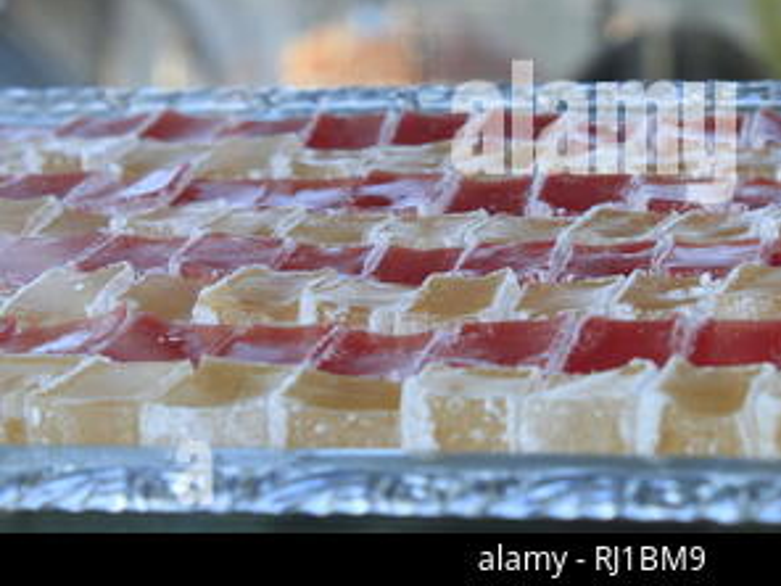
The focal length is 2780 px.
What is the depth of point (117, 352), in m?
0.525
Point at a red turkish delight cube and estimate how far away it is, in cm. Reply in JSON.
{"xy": [505, 344], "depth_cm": 51.5}
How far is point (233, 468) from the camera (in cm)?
48.4
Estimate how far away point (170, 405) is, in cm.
49.6
